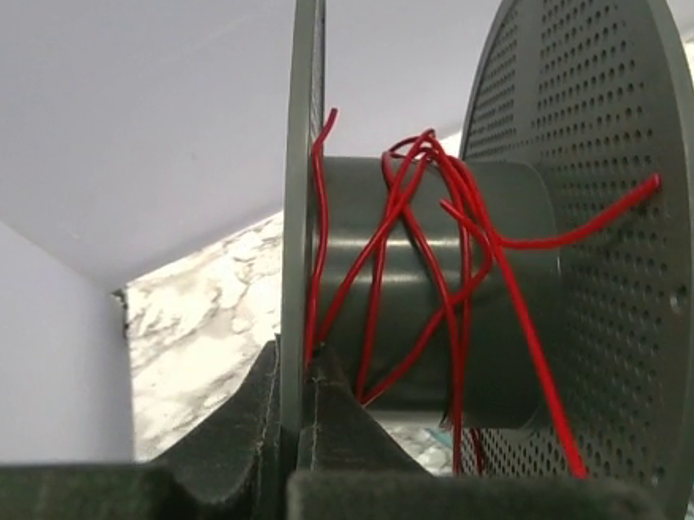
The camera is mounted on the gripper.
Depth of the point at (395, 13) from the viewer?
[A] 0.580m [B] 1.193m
[A]
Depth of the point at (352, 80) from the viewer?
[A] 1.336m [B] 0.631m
[B]
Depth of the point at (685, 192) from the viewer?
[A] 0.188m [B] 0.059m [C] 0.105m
[C]
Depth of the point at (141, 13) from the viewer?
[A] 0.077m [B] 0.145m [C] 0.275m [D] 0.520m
[D]
